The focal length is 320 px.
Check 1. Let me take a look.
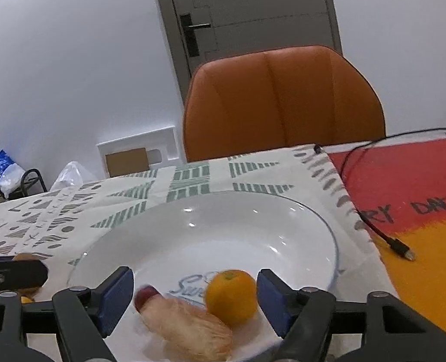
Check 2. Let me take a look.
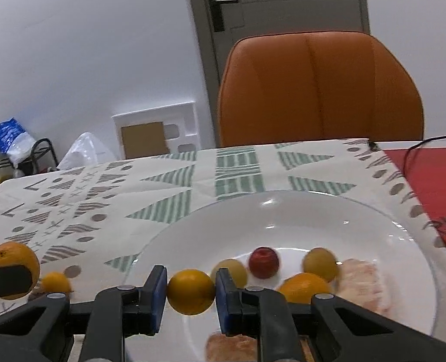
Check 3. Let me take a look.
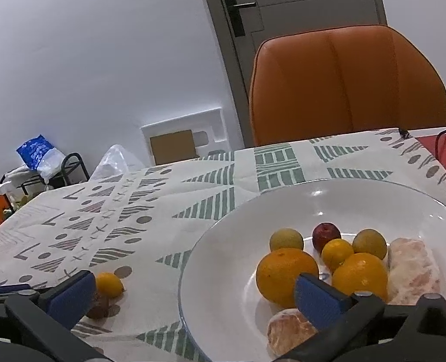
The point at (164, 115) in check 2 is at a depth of 66.3in.
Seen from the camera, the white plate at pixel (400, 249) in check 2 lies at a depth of 8.0in.
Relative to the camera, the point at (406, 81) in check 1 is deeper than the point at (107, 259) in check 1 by 29.0in.
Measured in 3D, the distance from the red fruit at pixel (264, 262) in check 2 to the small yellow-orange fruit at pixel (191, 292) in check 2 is 4.8in.
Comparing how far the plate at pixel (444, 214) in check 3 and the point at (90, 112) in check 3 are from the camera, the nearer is the plate at pixel (444, 214) in check 3.
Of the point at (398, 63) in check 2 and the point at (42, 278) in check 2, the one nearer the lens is the point at (42, 278) in check 2.
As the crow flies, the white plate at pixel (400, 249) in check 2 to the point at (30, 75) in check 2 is 79.4in.
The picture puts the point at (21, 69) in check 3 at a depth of 65.7in.
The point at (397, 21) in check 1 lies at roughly 36.8in from the camera.
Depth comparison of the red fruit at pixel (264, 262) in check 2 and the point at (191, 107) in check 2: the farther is the point at (191, 107) in check 2.
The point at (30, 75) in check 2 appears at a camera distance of 63.5in.
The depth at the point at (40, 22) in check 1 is 58.1in.
